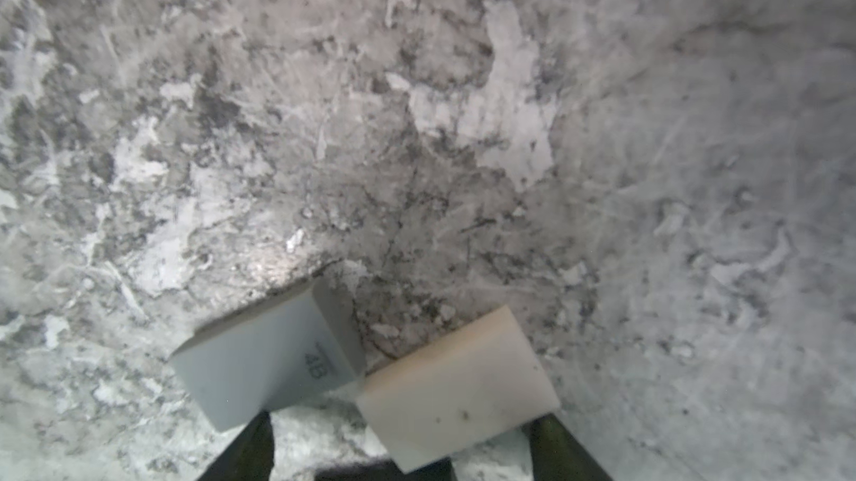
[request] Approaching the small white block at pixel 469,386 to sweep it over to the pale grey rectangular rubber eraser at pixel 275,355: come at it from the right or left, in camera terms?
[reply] right
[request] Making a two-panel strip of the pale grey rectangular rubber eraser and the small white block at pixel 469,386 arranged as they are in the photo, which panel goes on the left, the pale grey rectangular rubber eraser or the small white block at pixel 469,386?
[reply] the pale grey rectangular rubber eraser
